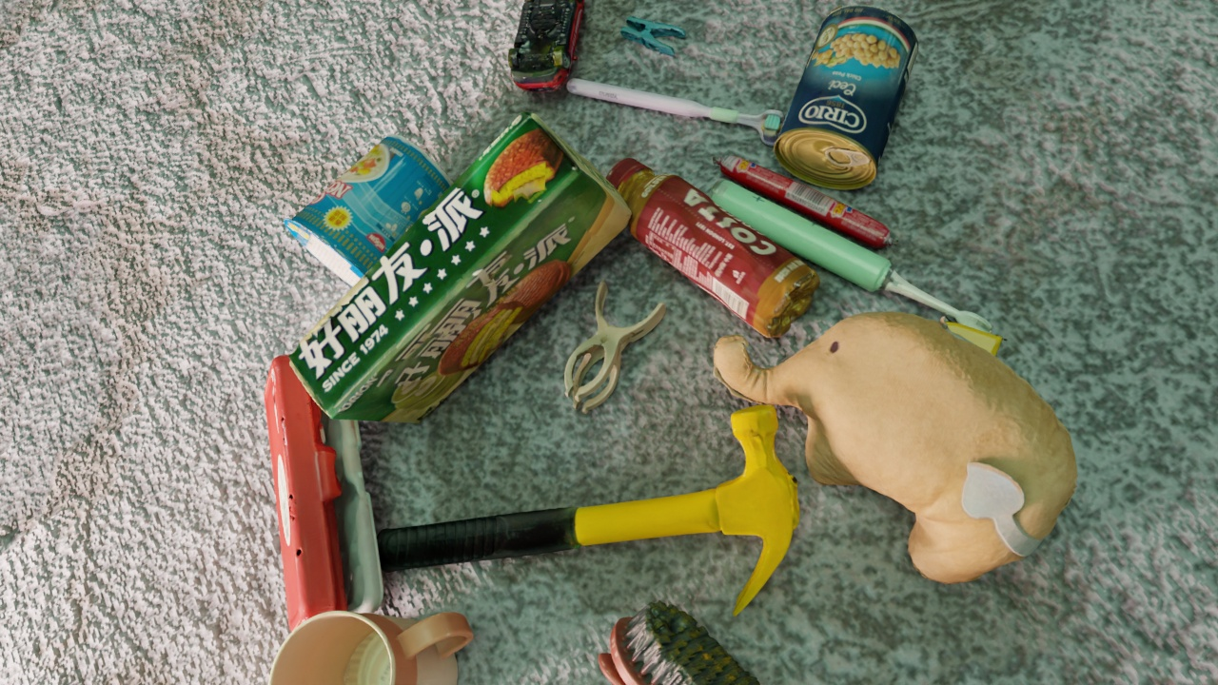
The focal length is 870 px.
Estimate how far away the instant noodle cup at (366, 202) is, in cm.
70.2
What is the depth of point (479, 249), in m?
0.585
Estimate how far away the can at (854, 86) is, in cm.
63.9
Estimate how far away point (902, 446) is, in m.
0.506
